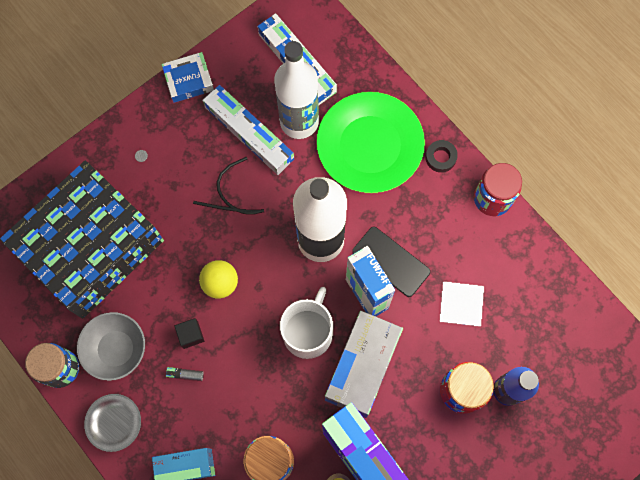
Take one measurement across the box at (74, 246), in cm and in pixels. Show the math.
Actual size: about 20.4 cm
Endpoints: (40, 280), (124, 198)
Size in pixels = sqrt((124 - 40)^2 + (280 - 198)^2) = 117 px
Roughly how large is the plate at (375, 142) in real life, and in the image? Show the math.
Actual size: about 20.4 cm
Endpoints: (317, 142), (423, 142)
Size in pixels = 423 - 317 = 106 px
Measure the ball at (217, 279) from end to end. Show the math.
Actual size: about 6.8 cm
Endpoints: (199, 279), (237, 279)
Size in pixels = 237 - 199 = 38 px
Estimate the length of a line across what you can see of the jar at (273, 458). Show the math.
Actual size: about 8.1 cm
Endpoints: (244, 458), (293, 458)
Size in pixels = 293 - 244 = 49 px
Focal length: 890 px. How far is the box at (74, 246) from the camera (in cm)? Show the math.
Distance from the camera = focal length * actual size / size in pixels = 890 * 20.4 / 117 = 155.2 cm
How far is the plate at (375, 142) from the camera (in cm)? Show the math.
Distance from the camera = focal length * actual size / size in pixels = 890 * 20.4 / 106 = 171.3 cm
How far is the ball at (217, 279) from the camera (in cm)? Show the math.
Distance from the camera = focal length * actual size / size in pixels = 890 * 6.8 / 38 = 159.3 cm
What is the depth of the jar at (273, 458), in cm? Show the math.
Distance from the camera = focal length * actual size / size in pixels = 890 * 8.1 / 49 = 147.1 cm
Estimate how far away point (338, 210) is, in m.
1.437
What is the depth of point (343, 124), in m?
1.734
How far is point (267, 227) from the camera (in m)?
1.689
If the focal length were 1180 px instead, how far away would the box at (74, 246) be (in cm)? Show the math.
Distance from the camera = focal length * actual size / size in pixels = 1180 * 20.4 / 117 = 205.7 cm
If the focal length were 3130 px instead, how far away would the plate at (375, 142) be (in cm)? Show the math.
Distance from the camera = focal length * actual size / size in pixels = 3130 * 20.4 / 106 = 602.4 cm
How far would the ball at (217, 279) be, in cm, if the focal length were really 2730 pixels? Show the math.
Distance from the camera = focal length * actual size / size in pixels = 2730 * 6.8 / 38 = 488.5 cm
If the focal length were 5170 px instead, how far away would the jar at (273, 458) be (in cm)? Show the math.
Distance from the camera = focal length * actual size / size in pixels = 5170 * 8.1 / 49 = 854.6 cm
